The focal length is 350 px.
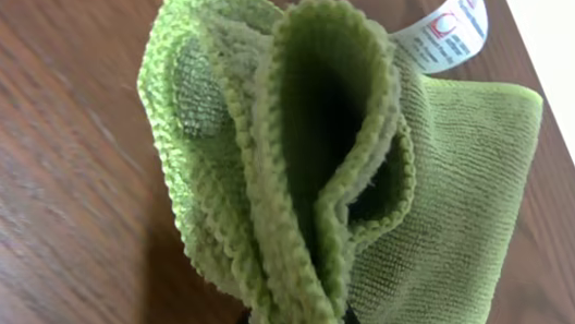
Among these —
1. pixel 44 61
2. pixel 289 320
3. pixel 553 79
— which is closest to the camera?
pixel 289 320

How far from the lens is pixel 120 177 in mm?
111

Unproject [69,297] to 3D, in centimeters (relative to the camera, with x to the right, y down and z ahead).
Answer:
(-6.4, 4.0, 10.5)

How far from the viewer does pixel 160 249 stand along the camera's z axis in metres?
0.116

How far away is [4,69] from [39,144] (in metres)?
0.022

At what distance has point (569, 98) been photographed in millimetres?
216

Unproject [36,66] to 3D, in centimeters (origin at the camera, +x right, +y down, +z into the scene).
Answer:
(-7.1, -2.7, 10.1)

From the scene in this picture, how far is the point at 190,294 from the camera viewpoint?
0.393 ft

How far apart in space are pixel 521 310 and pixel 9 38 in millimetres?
272

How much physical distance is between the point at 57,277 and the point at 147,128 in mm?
51

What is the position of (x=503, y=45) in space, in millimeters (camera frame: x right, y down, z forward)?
(124, -67, 198)

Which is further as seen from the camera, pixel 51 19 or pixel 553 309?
pixel 553 309

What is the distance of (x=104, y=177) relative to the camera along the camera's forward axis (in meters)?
0.109

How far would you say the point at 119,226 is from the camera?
0.363 feet

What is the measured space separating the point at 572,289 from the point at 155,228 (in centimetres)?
27.3

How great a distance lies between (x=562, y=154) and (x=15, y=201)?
0.288 m

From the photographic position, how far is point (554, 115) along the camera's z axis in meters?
0.221

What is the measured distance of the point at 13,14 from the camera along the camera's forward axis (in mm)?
98

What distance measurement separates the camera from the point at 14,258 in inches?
3.89

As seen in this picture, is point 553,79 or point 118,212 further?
point 553,79

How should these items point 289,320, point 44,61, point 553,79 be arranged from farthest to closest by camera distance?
point 553,79 → point 44,61 → point 289,320

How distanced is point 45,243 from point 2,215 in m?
0.013
